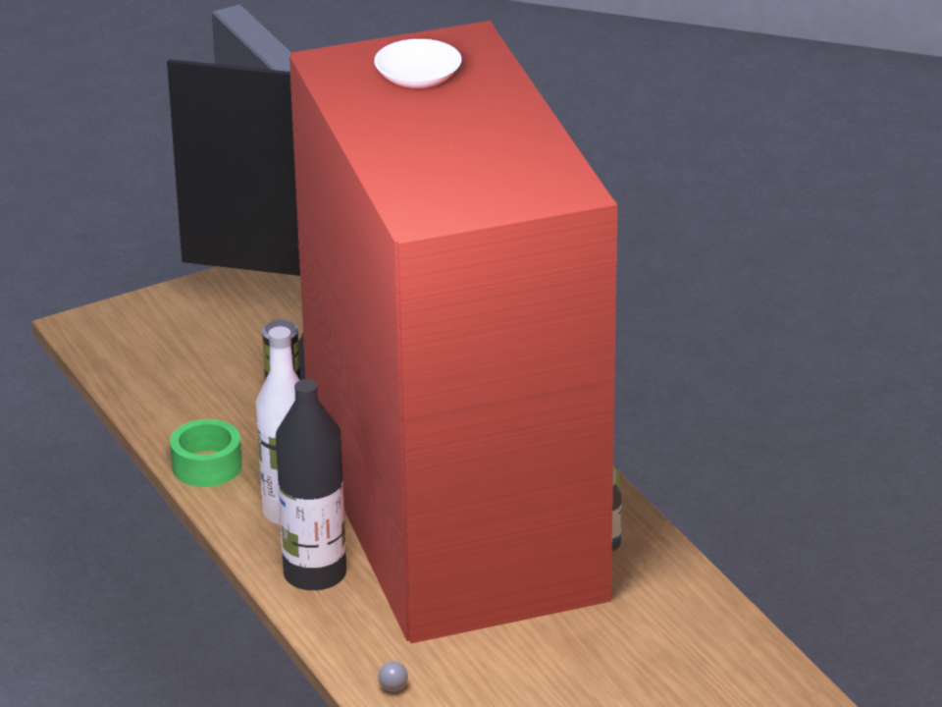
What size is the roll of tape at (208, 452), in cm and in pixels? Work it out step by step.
True size ≈ 9.9 cm
Endpoints: (170, 455), (240, 450)
Size in pixels = sqrt((240 - 170)^2 + (455 - 450)^2) = 70 px
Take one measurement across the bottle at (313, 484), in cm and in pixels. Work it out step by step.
True size ≈ 8.7 cm
Endpoints: (277, 486), (342, 483)
Size in pixels = sqrt((342 - 277)^2 + (486 - 483)^2) = 65 px
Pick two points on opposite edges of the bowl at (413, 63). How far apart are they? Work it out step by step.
True size ≈ 11.3 cm
Endpoints: (375, 63), (459, 63)
Size in pixels = 459 - 375 = 84 px
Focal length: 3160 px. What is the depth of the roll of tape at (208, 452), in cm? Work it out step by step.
Distance = focal length * true size / size in pixels = 3160 * 9.9 / 70 = 446.9 cm
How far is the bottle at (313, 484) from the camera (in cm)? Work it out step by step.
Distance = focal length * true size / size in pixels = 3160 * 8.7 / 65 = 423.0 cm
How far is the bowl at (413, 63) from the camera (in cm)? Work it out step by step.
Distance = focal length * true size / size in pixels = 3160 * 11.3 / 84 = 425.1 cm
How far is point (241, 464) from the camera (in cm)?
457.4
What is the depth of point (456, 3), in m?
7.614
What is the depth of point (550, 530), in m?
4.201
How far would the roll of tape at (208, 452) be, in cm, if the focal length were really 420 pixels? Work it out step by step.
Distance = focal length * true size / size in pixels = 420 * 9.9 / 70 = 59.4 cm
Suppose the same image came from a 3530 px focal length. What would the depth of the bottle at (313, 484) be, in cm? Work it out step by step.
Distance = focal length * true size / size in pixels = 3530 * 8.7 / 65 = 472.5 cm
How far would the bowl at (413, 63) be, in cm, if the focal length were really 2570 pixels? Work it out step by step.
Distance = focal length * true size / size in pixels = 2570 * 11.3 / 84 = 345.7 cm
